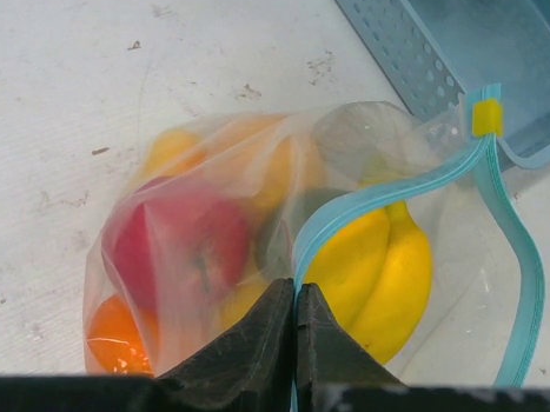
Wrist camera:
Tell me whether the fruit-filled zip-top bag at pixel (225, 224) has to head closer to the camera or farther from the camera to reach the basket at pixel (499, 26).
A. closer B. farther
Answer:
B.
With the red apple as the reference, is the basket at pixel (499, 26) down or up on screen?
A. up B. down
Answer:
A.
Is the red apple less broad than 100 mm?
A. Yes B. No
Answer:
A.
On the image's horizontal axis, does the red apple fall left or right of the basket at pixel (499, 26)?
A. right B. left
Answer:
B.
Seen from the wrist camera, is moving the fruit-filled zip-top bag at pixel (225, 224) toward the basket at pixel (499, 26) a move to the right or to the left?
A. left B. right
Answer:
B.
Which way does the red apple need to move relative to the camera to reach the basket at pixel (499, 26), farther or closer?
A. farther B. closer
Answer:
A.
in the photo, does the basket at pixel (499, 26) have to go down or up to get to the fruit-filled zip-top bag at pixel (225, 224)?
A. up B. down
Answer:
B.
